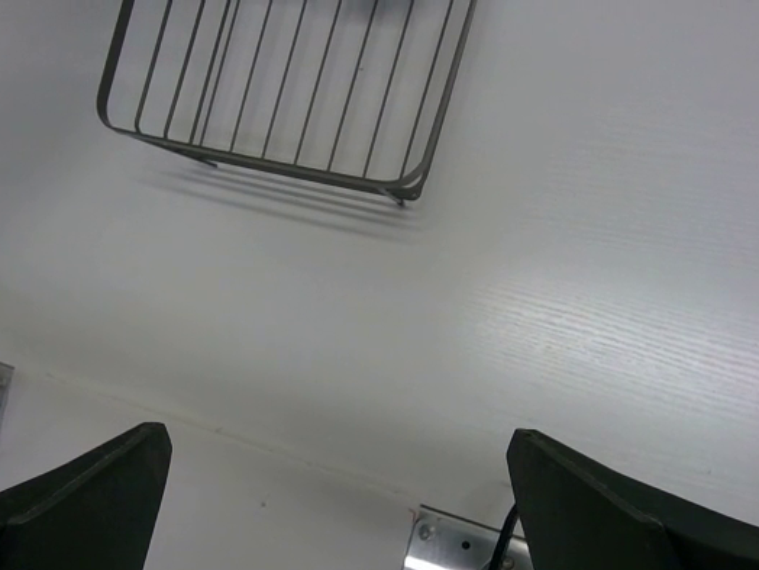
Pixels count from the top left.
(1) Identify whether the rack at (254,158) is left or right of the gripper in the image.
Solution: Left
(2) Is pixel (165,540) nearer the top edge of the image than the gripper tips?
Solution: No
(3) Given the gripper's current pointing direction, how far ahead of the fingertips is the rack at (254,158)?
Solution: 0.286 m
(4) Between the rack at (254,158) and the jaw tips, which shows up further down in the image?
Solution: The jaw tips
